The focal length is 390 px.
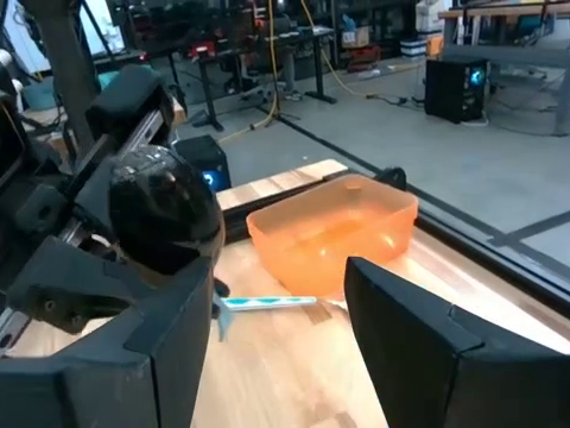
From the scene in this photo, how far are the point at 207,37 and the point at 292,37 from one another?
858 mm

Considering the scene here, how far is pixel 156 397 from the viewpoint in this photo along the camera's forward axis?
5.6 cm

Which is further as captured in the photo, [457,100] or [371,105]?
[371,105]

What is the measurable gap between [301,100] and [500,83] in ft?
6.802

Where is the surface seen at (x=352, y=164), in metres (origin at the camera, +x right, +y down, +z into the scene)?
(0.479, -0.359, 2.862)

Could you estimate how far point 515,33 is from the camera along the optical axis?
3.344 metres

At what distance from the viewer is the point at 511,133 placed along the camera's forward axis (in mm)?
3011

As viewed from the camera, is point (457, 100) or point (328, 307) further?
point (457, 100)

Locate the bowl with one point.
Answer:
(164,207)

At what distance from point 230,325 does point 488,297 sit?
27.0 cm

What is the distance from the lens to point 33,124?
4.594 ft

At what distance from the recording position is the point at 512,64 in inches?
119.95

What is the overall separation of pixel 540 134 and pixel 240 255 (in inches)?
121.95

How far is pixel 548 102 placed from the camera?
330.3 cm

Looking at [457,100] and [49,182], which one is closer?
[49,182]

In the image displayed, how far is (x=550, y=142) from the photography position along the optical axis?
9.154 ft

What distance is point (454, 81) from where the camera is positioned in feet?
10.581

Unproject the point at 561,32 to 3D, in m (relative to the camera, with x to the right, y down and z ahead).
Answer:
(2.035, -1.342, 3.015)
